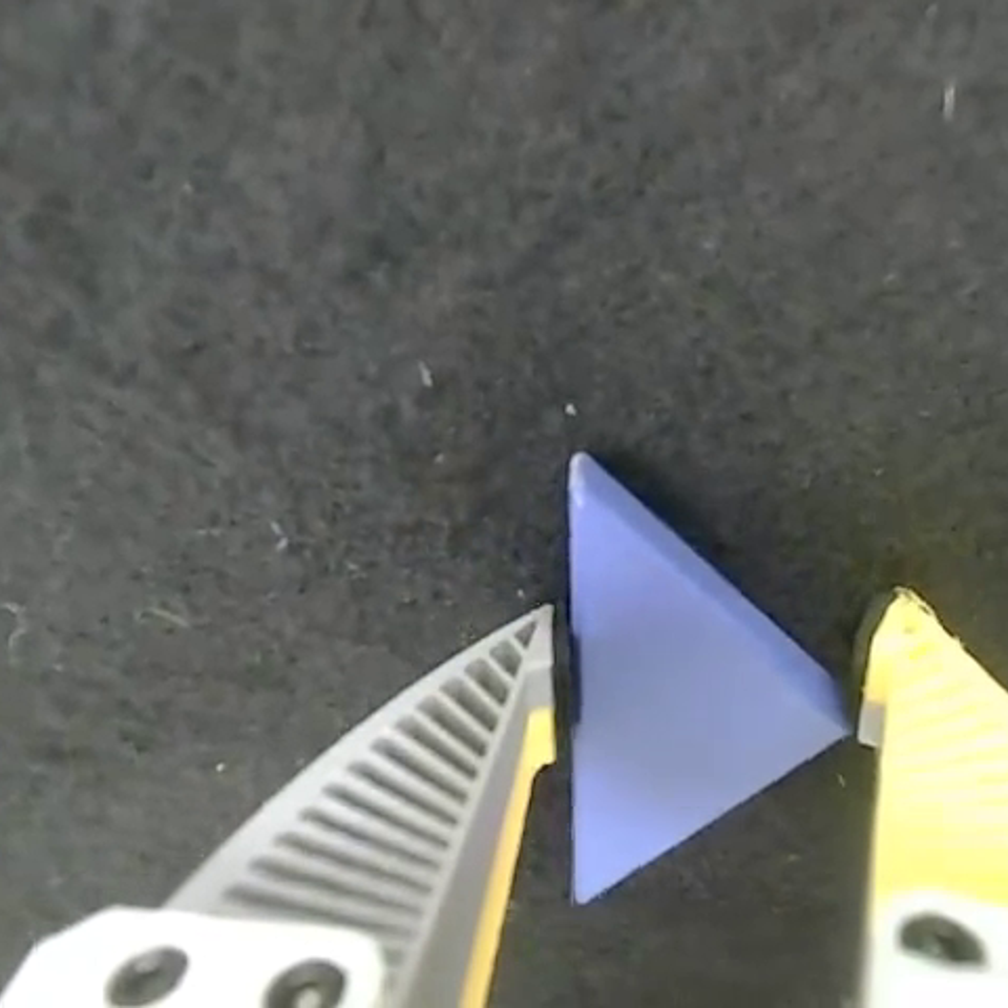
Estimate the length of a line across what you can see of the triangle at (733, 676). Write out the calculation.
Physical span: about 3.2 cm
Opposite edges: (577, 678), (825, 675)
Apparent span = sqrt((825 - 577)^2 + (678 - 675)^2) = 248 px
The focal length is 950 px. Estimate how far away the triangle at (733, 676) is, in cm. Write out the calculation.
Depth = focal length * physical span / apparent span = 950 * 3.2 / 248 = 12.3 cm
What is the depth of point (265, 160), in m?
0.099
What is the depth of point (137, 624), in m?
0.128
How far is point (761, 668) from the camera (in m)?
0.120
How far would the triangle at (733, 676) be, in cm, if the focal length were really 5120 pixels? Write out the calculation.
Depth = focal length * physical span / apparent span = 5120 * 3.2 / 248 = 66.1 cm
